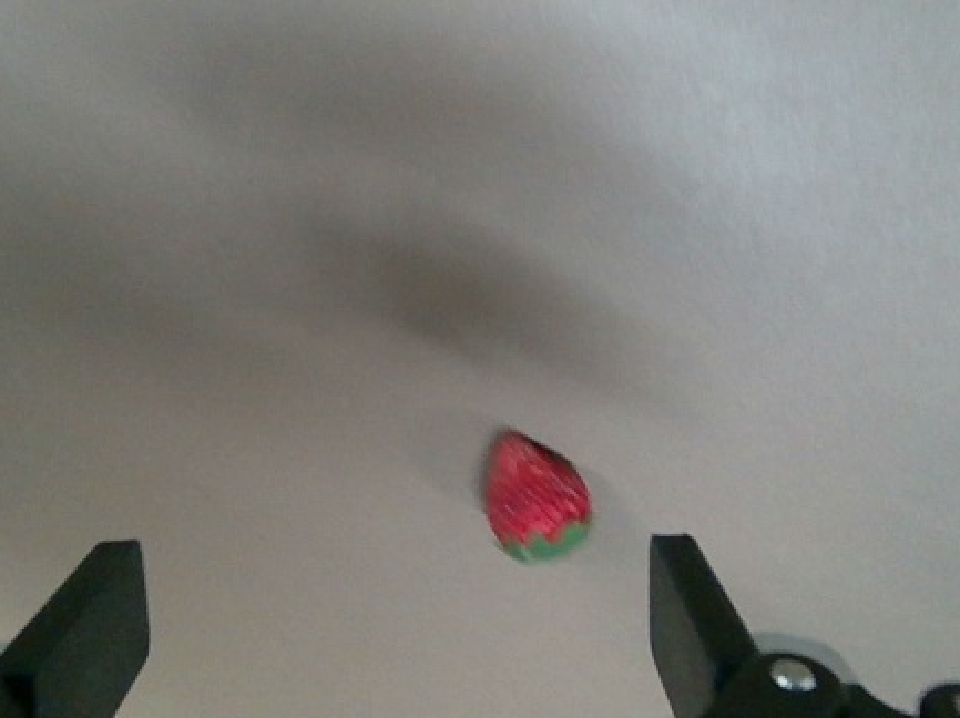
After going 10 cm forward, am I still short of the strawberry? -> No.
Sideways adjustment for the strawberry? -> Right: 4 cm.
